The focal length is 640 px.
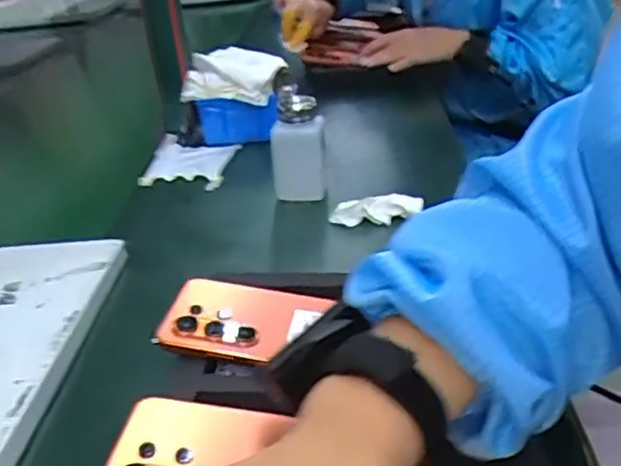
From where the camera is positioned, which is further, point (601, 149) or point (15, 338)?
point (15, 338)

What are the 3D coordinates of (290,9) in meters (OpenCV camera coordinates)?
(-0.035, -0.390, 1.121)

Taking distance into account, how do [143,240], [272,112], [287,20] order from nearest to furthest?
[143,240]
[272,112]
[287,20]

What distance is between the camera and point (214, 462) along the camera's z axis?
0.336 metres

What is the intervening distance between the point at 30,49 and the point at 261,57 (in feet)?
3.032

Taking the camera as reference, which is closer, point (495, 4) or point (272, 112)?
point (272, 112)

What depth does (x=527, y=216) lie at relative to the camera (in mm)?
328

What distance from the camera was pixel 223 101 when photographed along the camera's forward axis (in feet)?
2.674

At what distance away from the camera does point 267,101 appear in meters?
0.823

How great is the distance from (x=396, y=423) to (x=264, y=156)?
1.929 feet

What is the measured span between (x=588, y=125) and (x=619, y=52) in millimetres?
37

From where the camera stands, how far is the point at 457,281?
0.965 feet

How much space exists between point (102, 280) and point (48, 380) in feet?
0.395

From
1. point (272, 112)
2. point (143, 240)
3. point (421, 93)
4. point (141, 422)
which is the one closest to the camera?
point (141, 422)

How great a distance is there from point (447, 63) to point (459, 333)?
82.9 centimetres

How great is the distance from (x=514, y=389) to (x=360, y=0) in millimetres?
1203

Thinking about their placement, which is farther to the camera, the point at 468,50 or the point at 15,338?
the point at 468,50

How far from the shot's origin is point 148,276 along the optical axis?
58.8 cm

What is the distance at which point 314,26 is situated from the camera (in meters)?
1.192

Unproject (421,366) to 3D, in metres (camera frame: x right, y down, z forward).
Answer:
(0.051, 0.062, 0.298)

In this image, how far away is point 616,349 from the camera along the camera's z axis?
34.4cm

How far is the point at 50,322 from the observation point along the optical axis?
485 millimetres

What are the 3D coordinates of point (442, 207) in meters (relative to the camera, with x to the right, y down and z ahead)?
(0.074, -0.014, 0.358)
